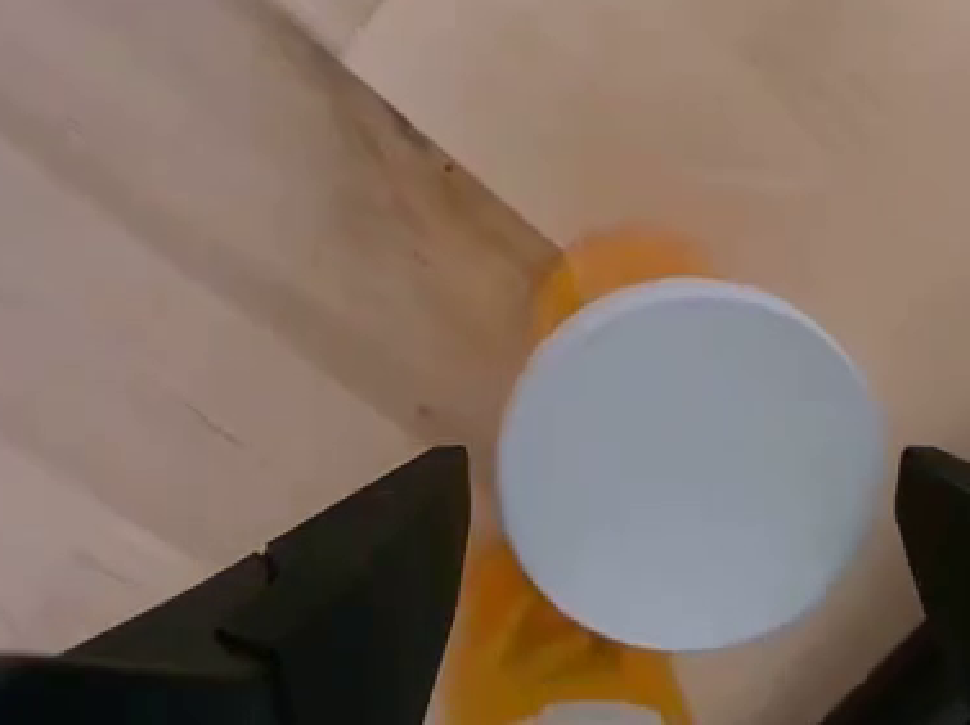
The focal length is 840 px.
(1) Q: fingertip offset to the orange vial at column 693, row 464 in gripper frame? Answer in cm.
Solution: 0 centimetres to the left, then 1 centimetre up, then 2 centimetres back
